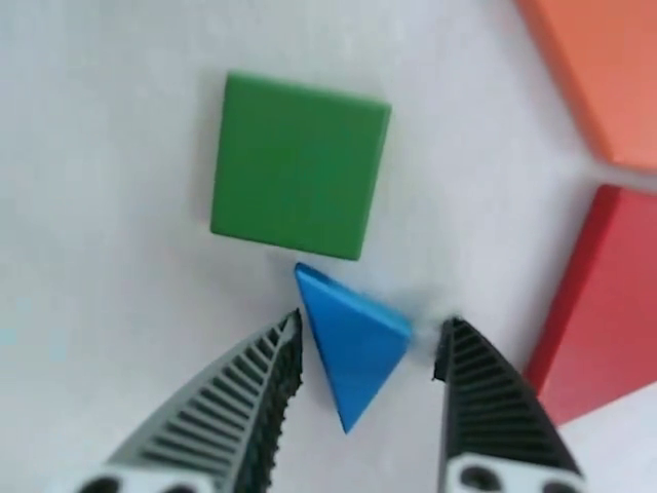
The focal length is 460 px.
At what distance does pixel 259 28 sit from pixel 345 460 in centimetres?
11.6

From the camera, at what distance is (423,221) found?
4.42 inches

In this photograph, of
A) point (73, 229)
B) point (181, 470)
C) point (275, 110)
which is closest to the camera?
point (181, 470)

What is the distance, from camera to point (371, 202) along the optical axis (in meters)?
0.102

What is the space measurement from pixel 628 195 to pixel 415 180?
45 mm

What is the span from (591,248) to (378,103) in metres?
0.058

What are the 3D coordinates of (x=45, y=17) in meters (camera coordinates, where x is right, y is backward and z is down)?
(-0.063, -0.103, -0.051)

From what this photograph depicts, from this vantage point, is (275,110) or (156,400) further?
(156,400)

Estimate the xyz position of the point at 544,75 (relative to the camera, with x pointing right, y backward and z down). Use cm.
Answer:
(4.7, -10.1, -3.7)

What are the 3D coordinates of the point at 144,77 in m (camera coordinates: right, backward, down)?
(-0.042, -0.106, -0.039)

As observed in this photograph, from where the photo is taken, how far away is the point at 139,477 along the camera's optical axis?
0.072 meters

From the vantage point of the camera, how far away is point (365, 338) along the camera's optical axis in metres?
0.113

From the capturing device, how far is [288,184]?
100 mm

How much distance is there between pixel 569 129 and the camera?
0.104 m

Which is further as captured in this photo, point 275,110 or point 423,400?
point 423,400

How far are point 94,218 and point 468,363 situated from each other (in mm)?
96

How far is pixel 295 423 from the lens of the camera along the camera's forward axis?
0.432ft

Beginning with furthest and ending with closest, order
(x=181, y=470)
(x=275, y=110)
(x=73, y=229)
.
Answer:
1. (x=73, y=229)
2. (x=275, y=110)
3. (x=181, y=470)

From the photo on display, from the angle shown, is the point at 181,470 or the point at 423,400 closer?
the point at 181,470

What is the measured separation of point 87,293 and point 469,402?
0.098 metres

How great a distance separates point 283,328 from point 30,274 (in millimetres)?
69

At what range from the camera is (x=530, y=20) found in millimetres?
96

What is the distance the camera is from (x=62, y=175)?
113 mm
